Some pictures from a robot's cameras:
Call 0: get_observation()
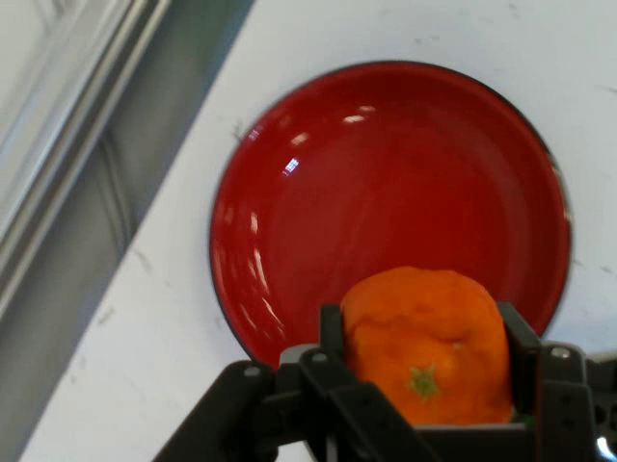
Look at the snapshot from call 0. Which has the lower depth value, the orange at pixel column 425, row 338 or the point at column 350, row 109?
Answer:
orange at pixel column 425, row 338
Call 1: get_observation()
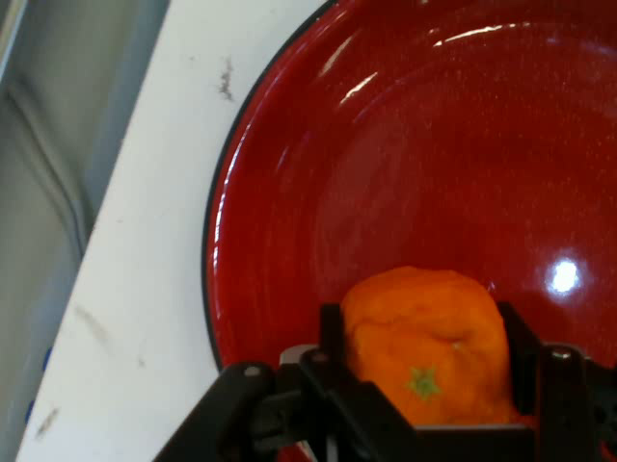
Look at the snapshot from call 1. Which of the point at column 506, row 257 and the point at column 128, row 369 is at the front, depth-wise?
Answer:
point at column 506, row 257
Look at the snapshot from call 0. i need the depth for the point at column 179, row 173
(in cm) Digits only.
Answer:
48.2
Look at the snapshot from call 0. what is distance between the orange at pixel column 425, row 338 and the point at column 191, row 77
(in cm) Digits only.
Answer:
51.2
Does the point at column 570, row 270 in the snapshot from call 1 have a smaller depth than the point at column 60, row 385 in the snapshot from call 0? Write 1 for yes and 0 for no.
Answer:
1
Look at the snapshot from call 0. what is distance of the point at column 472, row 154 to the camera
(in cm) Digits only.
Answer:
41.5
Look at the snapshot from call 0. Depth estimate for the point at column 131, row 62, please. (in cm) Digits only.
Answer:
53.0
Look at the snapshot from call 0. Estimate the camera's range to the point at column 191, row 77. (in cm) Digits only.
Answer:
60.4
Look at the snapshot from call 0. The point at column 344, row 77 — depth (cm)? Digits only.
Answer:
42.7
